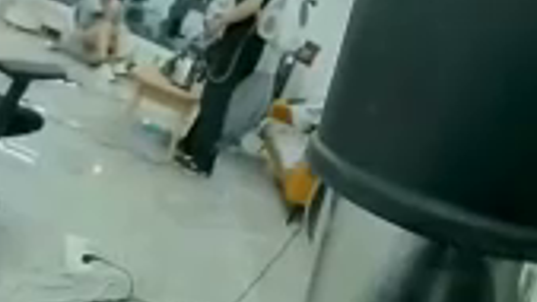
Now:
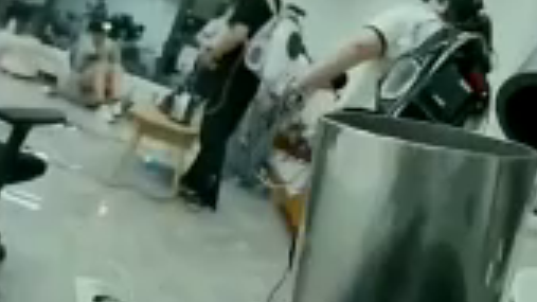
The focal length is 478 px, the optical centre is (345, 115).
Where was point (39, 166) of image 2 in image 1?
[37, 121]
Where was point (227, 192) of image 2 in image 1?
[223, 160]
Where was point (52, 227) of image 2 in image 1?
[46, 182]
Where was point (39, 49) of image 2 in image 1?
[44, 3]
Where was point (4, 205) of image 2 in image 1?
out of view
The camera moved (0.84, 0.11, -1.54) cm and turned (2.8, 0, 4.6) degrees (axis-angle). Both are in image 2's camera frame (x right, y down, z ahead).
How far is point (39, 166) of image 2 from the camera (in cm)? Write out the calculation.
Same point in image 1: (37, 121)
Lens distortion: too large to triangulate
Estimated depth ≈ 133.2 cm
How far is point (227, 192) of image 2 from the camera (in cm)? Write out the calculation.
Same point in image 1: (223, 160)
Lens distortion: small
Without the rotation = (223, 160) rotated by (-2.8, 0, -4.6) degrees = (227, 193)
Parallax in y = 193 - 192 = 1 px, too small to triangulate
Estimated depth ≈ 355.4 cm
